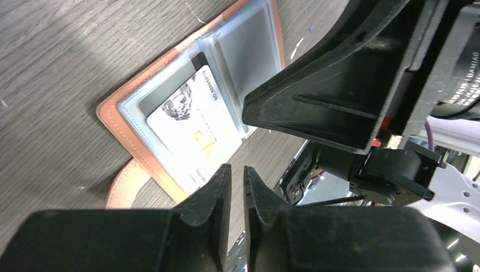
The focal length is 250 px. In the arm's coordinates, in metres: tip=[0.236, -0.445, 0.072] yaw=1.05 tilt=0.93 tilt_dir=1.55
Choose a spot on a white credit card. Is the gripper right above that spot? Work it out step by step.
White credit card: at (191, 122)
Where the gripper would land: (190, 144)
Error right in the image: about 0.002 m
Error up in the image: about 0.017 m
Image right, in the arm's axes = (cos(yaw), sin(yaw)) = (cos(1.05), sin(1.05)) = (0.498, 0.867)
Image up, in the arm's axes = (-sin(yaw), cos(yaw)) = (-0.867, 0.498)
Move = error right * image right + error up * image up = 0.002 * (0.498, 0.867) + 0.017 * (-0.867, 0.498) = (-0.014, 0.010) m
Goal = tip + move = (0.236, -0.445) + (-0.014, 0.010) = (0.222, -0.435) m
Length of the move = sqrt((-0.014)^2 + 0.010^2) = 0.017 m
Lined up (within 0.02 m)? 0.017 < 0.02, so yes
